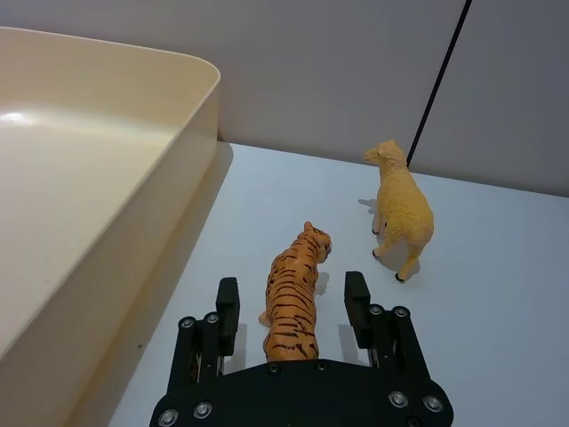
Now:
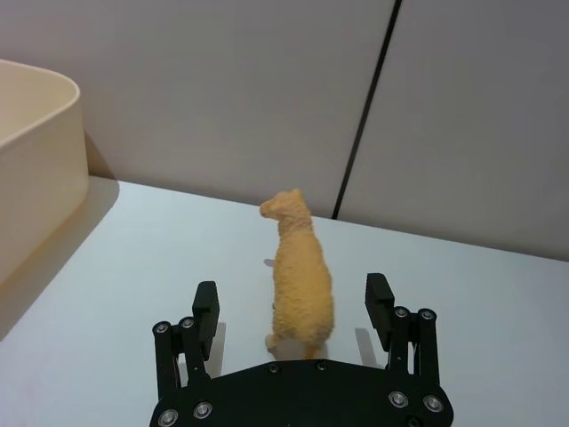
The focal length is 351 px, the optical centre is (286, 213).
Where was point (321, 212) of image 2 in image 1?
hidden
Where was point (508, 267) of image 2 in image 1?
[554, 213]
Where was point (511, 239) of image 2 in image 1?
[556, 190]
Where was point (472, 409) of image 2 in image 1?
[529, 313]
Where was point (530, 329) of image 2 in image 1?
out of view
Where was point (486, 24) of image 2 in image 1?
out of view
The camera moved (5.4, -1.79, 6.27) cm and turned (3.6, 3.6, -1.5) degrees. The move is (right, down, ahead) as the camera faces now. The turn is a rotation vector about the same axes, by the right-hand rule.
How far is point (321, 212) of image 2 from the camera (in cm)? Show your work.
Same point in image 1: hidden, so can't triangulate
Depth by eye ≈ 32.6 cm
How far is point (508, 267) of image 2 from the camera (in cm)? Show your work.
Same point in image 1: (554, 213)
Lens distortion: small
With the camera's turn undone = (554, 213) rotated by (-3.6, -3.6, 1.5) degrees = (521, 241)
Shift in y = 241 − 267 = -26 px
Pixels from centre = 241 − 213 = 28 px
Depth = (focal length × move down − pixels from centre × move ahead) / shift = (351 × (-1.79) − 28 × 6.27) / (-26) = (-628.29 − 175.56) / (-26) = -803.85 / (-26) = 30.9 cm
